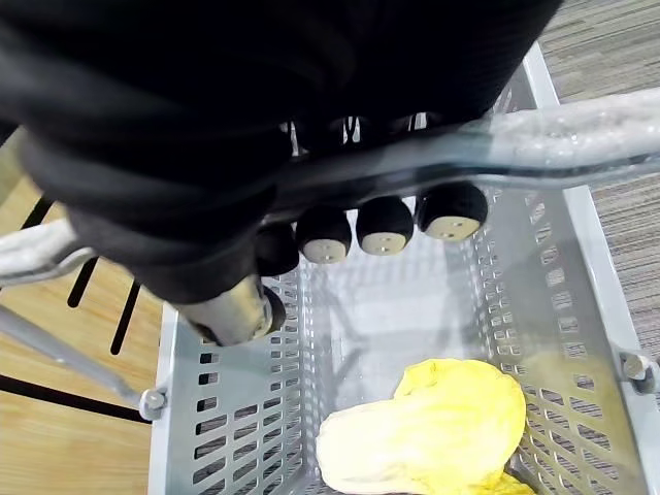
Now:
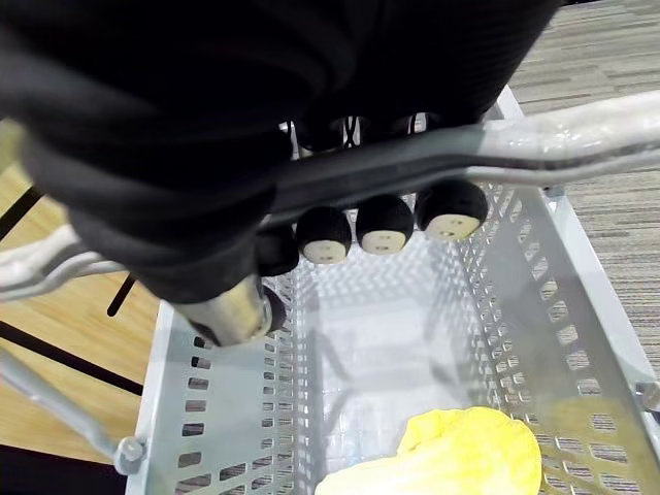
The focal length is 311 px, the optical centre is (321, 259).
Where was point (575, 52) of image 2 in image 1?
hidden
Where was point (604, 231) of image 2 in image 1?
hidden
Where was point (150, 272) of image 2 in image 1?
on the gripper
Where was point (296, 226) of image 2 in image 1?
on the gripper
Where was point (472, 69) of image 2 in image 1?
on the gripper
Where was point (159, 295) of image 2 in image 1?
on the gripper
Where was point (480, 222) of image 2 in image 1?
on the gripper
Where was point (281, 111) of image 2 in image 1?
on the gripper
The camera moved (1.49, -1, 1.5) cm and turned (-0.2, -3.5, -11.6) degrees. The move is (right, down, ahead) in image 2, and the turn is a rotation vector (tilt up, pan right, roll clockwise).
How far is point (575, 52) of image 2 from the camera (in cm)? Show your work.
Match in image 1: hidden, so can't triangulate
Depth ≈ 97.2 cm
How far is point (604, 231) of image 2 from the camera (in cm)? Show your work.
Match in image 1: hidden, so can't triangulate
Depth ≈ 56.8 cm
